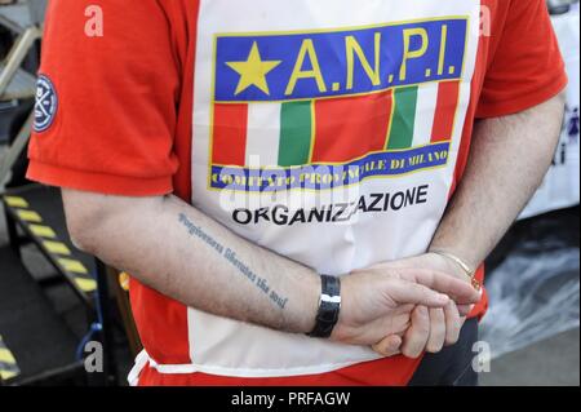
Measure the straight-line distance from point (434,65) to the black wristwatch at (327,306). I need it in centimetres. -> 27 centimetres.
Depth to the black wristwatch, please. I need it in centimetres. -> 123 centimetres.
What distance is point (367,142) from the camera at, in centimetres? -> 121 centimetres.
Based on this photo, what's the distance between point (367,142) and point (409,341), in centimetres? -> 23 centimetres.
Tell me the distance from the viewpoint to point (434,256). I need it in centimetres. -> 132 centimetres.
